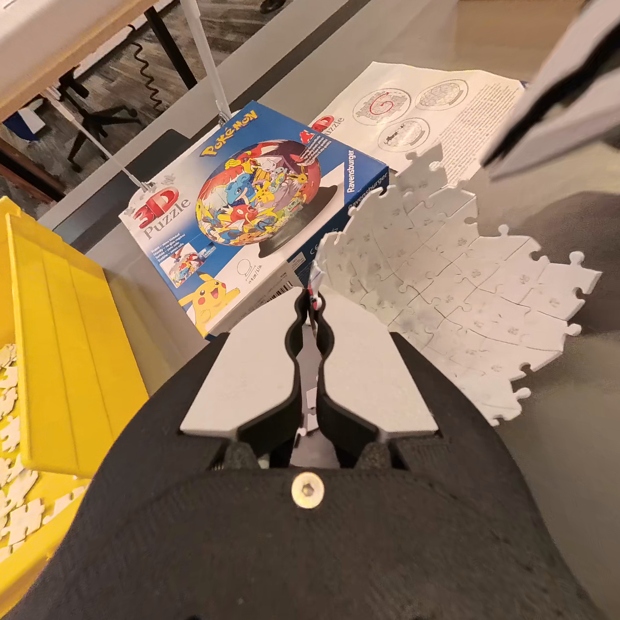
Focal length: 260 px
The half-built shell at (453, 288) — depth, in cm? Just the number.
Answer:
16.7
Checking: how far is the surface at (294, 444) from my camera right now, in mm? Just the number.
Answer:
185
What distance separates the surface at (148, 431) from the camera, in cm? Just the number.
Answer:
6.3
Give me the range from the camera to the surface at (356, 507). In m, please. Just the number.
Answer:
0.047
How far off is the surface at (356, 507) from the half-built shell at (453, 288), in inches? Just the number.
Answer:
6.1
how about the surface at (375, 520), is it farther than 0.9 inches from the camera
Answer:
Yes.
